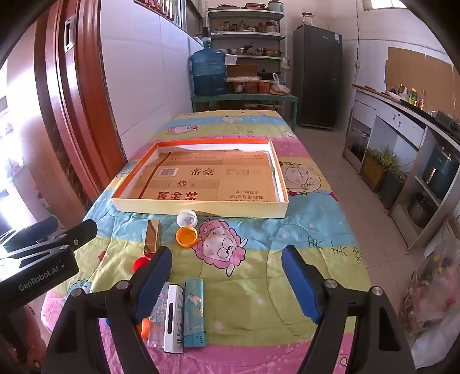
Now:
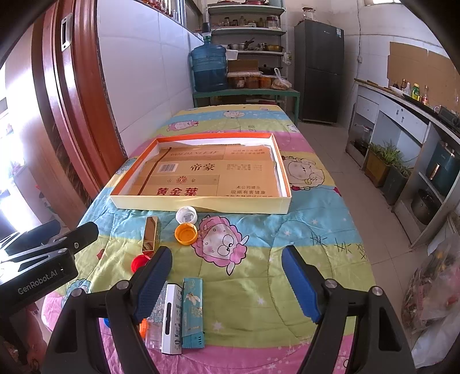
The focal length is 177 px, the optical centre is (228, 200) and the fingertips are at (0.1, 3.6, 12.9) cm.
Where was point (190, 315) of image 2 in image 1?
[191, 315]
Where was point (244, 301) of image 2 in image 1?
[244, 302]
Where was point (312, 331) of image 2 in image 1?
[310, 331]
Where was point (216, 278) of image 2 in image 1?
[217, 280]
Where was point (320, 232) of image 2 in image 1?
[316, 235]
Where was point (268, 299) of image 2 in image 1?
[267, 300]
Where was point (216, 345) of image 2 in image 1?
[217, 344]
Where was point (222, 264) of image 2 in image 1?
[222, 266]
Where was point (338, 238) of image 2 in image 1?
[334, 241]
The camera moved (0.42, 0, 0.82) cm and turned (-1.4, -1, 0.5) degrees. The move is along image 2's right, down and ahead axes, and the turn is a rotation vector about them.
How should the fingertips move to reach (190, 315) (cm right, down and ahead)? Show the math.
Match in image 1: (191, 315)
Lens distortion: too large to triangulate
Estimated depth ~ 15.1 cm
Right of the camera ~ -3.9 cm
Down from the camera ~ 11.7 cm
Offset = (right, down, depth) - fingertips = (-3.9, 11.7, 15.1) - (0.1, 3.6, 12.9) = (-4.0, 8.1, 2.2) cm
Between the fingers? no
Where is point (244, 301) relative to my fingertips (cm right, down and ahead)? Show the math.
Match in image 1: (244, 302)
Lens distortion: too large to triangulate
Estimated depth ~ 16.8 cm
Right of the camera ~ 1.7 cm
Down from the camera ~ 10.8 cm
Offset = (right, down, depth) - fingertips = (1.7, 10.8, 16.8) - (0.1, 3.6, 12.9) = (1.6, 7.2, 3.9) cm
Between the fingers? no
